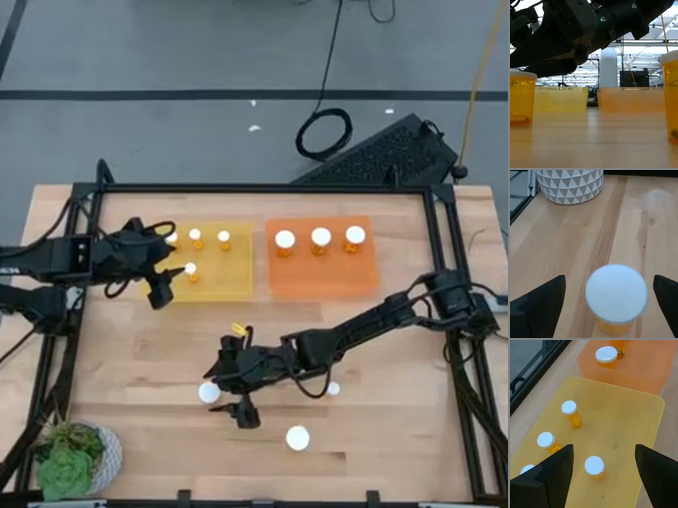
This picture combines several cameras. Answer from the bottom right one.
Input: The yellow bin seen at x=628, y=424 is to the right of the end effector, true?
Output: yes
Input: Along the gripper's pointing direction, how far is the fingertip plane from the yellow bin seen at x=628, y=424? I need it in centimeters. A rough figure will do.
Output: 19cm
